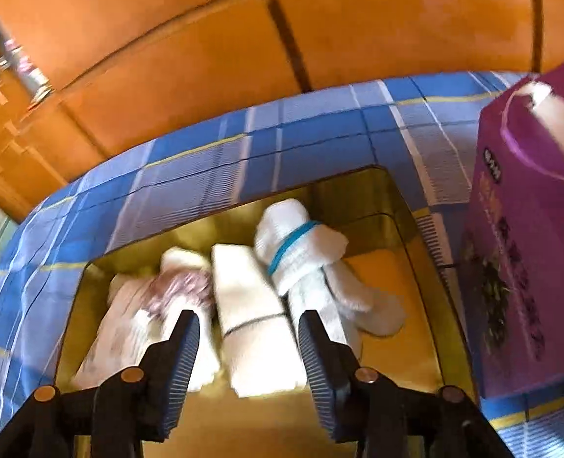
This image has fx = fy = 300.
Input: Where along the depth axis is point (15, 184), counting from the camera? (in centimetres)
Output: 103.6 cm.
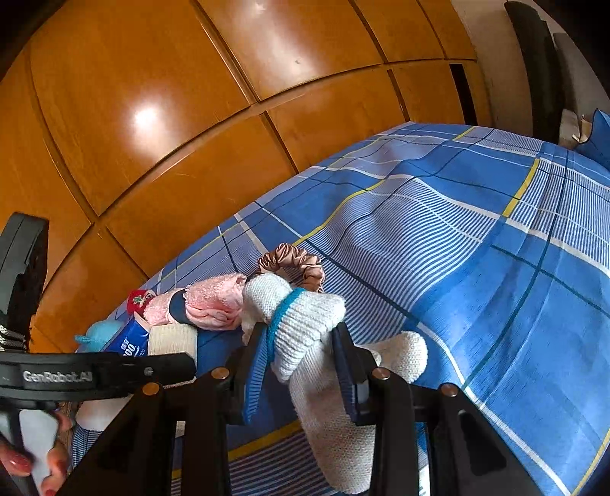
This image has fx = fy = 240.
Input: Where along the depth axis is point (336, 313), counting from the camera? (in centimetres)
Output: 11.3 cm.
